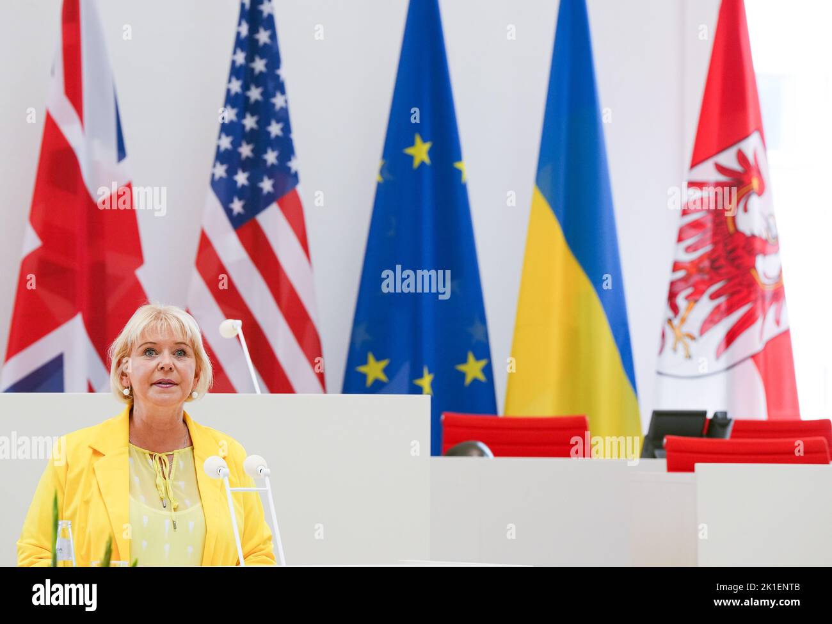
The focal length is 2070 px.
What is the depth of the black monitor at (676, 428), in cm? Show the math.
Edges: (645, 434), (704, 434)
True size across the line of sight ≈ 29.2 cm
Size in the image = 704 - 645 = 59 px
Distance from the camera = focal length · true size / size in the image = 2070 · 29.2 / 59 = 1024.5 cm
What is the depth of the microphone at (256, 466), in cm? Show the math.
Edges: (243, 468), (269, 468)
True size across the line of sight ≈ 5.2 cm
Size in the image = 269 - 243 = 26 px
Distance from the camera = focal length · true size / size in the image = 2070 · 5.2 / 26 = 414.0 cm
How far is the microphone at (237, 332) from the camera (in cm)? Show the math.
Edges: (234, 319), (257, 394)
True size across the line of sight ≈ 23.1 cm
Size in the image = √((257 - 234)² + (394 - 319)²) = 78 px
Distance from the camera = focal length · true size / size in the image = 2070 · 23.1 / 78 = 613.0 cm
